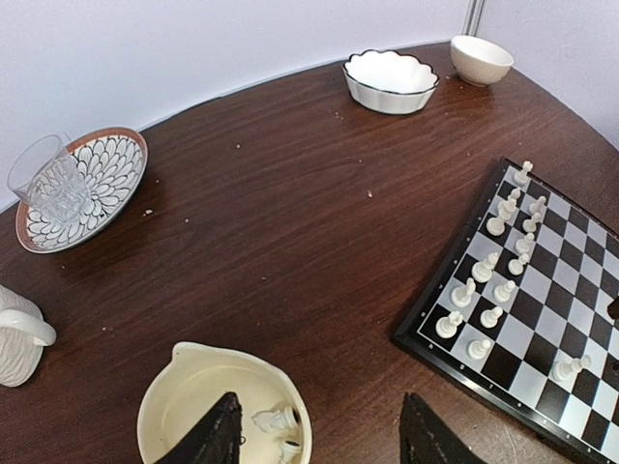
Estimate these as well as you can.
sideways offset the board near [555, 319] vs gripper
1: left 22 centimetres 2: right 22 centimetres

2

How far is the patterned plate near [110, 155] from the fingertips, broken down into sideways, up-down and forward-back?
1: left 29 centimetres, up 4 centimetres, forward 33 centimetres 2: right 29 centimetres, down 4 centimetres, forward 33 centimetres 3: left 29 centimetres, down 4 centimetres, forward 33 centimetres 4: right 29 centimetres, up 4 centimetres, forward 33 centimetres

1

How much farther forward along the tool axis is the board near [555, 319] than the fingertips?
1: 50 centimetres 2: 26 centimetres 3: 98 centimetres 4: 13 centimetres

4

